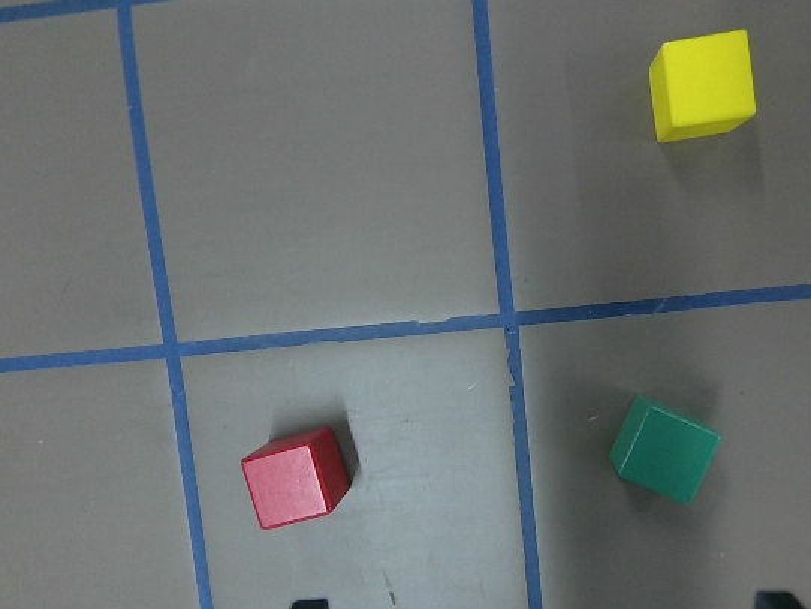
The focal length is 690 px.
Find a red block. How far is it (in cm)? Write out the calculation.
Pixel: (297, 479)
Edges: (250, 493), (343, 464)
Size in pixels = sqrt((343 - 250)**2 + (493 - 464)**2) = 97 px
True size ~ 6.4 cm
Depth = focal length * true size / size in pixels = 690 * 6.4 / 97 = 45.5 cm
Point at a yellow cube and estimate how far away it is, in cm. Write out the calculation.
Pixel: (699, 75)
Edges: (651, 92), (752, 79)
Size in pixels = sqrt((752 - 651)**2 + (92 - 79)**2) = 102 px
True size ~ 6.1 cm
Depth = focal length * true size / size in pixels = 690 * 6.1 / 102 = 41.3 cm
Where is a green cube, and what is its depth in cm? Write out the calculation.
Pixel: (663, 452)
Edges: (621, 431), (707, 471)
Size in pixels = sqrt((707 - 621)**2 + (471 - 431)**2) = 95 px
True size ~ 5.8 cm
Depth = focal length * true size / size in pixels = 690 * 5.8 / 95 = 42.1 cm
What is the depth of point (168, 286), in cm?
48.6
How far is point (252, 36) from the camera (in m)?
0.46
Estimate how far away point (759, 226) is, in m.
0.46
